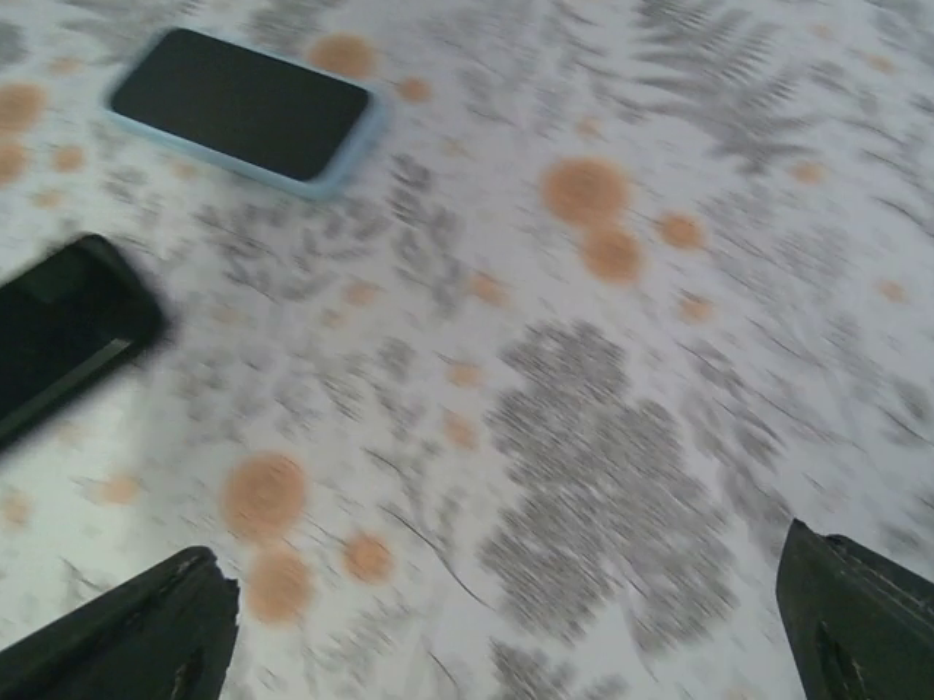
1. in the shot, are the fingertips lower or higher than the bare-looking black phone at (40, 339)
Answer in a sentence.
The fingertips are lower in the shot.
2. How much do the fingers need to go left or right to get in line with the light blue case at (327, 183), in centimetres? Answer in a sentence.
Taken left-right from the claw, the light blue case at (327, 183) is located 10.3 cm to the left.
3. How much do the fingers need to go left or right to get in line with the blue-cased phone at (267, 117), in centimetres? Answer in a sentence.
Taken left-right from the claw, the blue-cased phone at (267, 117) is located 14.1 cm to the left.
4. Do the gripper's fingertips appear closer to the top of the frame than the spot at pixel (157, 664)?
Yes.
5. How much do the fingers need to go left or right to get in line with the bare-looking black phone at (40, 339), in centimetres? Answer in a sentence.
Taken left-right from the claw, the bare-looking black phone at (40, 339) is located 23.2 cm to the left.
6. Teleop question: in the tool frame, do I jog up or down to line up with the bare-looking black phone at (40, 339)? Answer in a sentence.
In the gripper's own frame, the vertical direction toward the bare-looking black phone at (40, 339) is down.
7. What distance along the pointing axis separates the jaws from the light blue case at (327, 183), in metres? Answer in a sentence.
Ignoring sideways offset, the light blue case at (327, 183) is ahead of the fingertips along the approach axis by 0.263 m.
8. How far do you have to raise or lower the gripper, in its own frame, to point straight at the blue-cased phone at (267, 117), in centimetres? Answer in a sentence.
The up/down move of the end effector in its own frame that lines it up with the blue-cased phone at (267, 117) is 4.3 cm up.
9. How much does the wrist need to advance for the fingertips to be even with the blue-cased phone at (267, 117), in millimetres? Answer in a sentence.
The forward offset of the blue-cased phone at (267, 117) from the gripper's fingertips along the tool axis is 293 mm.
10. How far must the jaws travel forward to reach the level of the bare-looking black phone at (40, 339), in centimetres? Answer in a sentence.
Along where the gripper points, the separation between its tips and the bare-looking black phone at (40, 339) is 19.7 cm.
